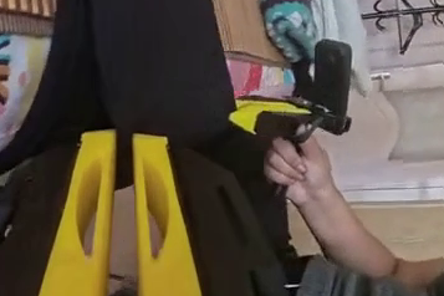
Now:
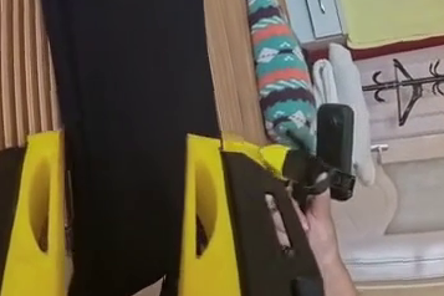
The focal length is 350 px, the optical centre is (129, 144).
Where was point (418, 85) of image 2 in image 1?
[418, 14]
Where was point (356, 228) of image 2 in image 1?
[360, 152]
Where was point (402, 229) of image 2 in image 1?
[404, 156]
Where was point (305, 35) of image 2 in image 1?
out of view
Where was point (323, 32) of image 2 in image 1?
out of view
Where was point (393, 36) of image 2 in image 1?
out of view
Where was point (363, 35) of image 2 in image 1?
out of view
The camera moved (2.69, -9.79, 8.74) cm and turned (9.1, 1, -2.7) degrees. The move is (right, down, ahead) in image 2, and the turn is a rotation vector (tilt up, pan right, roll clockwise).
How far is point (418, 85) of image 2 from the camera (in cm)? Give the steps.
Same point in image 1: (418, 14)
Lens distortion: too large to triangulate
Estimated depth ≈ 190.1 cm
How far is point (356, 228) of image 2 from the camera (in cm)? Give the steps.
Same point in image 1: (360, 152)
Lens distortion: too large to triangulate
Estimated depth ≈ 222.4 cm
